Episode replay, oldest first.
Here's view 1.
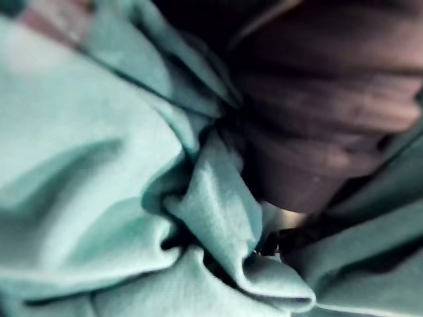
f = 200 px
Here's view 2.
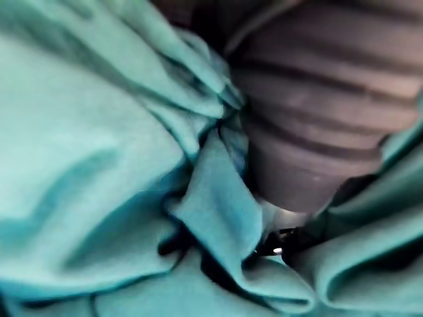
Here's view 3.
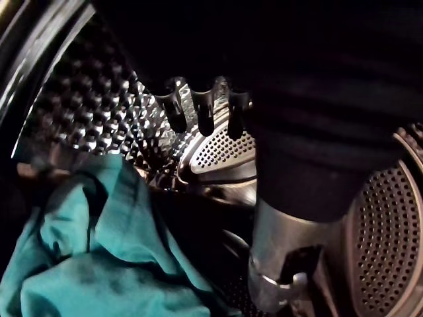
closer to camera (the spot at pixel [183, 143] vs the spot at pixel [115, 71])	The spot at pixel [115, 71]
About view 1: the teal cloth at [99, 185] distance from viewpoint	46 millimetres
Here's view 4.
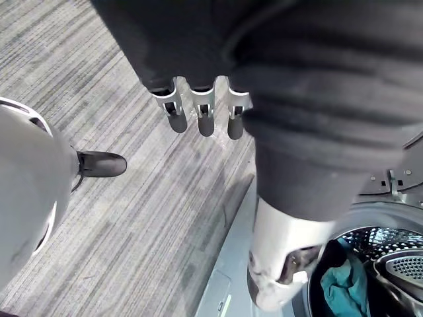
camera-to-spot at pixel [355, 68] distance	44 millimetres
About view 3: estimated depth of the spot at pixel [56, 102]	194 millimetres
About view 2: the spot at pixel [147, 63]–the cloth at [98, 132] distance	21 millimetres
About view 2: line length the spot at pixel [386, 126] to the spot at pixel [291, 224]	42 millimetres
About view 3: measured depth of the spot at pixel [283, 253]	83 millimetres
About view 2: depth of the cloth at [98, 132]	46 millimetres
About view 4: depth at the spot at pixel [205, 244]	670 millimetres
